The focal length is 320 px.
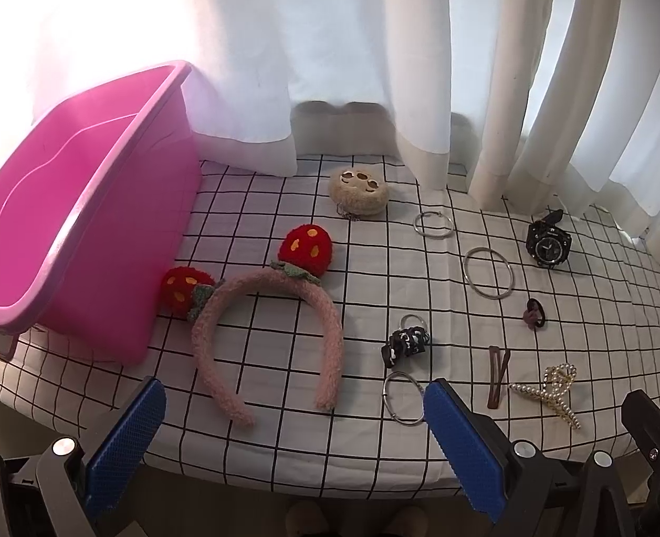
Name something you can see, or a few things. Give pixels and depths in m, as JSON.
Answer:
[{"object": "pink bin", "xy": [32, 242], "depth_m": 0.297}]

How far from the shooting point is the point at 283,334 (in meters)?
0.32

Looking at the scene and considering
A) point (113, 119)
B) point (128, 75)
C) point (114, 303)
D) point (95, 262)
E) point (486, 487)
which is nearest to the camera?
point (486, 487)

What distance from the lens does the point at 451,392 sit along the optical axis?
0.320 ft

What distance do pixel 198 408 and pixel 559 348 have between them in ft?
1.36

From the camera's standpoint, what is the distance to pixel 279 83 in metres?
0.33

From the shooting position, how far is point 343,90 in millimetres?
392

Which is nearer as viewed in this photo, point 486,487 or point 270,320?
point 486,487

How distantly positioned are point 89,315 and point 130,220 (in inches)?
3.70

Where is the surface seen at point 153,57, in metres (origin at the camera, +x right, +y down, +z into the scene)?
(-0.228, -0.296, 0.322)

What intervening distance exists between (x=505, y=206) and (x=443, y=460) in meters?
0.36

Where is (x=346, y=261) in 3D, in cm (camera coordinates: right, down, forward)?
(1.9, -0.8, 36.8)

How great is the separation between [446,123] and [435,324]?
9.12 inches

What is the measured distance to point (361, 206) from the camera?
1.245ft

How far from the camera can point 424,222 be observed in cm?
40.4

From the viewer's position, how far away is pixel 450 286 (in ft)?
1.16

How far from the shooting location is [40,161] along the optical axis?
0.30 m

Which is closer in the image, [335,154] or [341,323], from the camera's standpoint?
[341,323]
